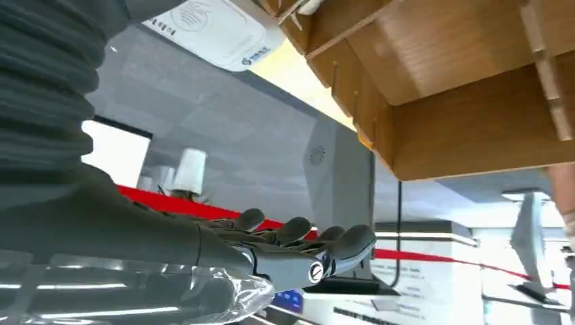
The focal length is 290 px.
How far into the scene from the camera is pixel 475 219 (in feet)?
13.795

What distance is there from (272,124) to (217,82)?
578 millimetres

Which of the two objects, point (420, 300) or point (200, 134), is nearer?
point (200, 134)

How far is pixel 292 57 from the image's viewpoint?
30.7 cm

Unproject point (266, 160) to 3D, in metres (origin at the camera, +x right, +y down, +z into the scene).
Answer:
(-0.225, -0.034, 3.001)

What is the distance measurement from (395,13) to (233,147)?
8.718 ft

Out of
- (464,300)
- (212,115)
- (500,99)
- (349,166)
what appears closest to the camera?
(500,99)

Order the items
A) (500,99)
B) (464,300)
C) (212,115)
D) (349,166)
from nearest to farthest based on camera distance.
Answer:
1. (500,99)
2. (349,166)
3. (212,115)
4. (464,300)

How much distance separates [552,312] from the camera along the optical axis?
3.687 m

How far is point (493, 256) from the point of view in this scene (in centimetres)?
432.3

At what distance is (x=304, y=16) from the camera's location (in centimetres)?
16.9

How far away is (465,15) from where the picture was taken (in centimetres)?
16.1

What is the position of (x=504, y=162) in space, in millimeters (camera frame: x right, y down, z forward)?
(120, -1, 162)

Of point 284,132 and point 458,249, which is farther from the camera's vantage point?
point 458,249

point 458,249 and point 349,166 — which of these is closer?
point 349,166

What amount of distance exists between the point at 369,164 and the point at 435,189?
2.190 metres

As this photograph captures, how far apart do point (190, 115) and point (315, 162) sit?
1332 mm

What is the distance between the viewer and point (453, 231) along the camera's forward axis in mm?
4379

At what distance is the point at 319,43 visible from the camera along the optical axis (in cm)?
16.2

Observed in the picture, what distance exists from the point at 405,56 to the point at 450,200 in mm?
3805

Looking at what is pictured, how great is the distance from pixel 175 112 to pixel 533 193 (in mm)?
3292

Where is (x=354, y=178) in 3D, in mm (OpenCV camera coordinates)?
(275, 60, 1226)

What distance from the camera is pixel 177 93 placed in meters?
1.913
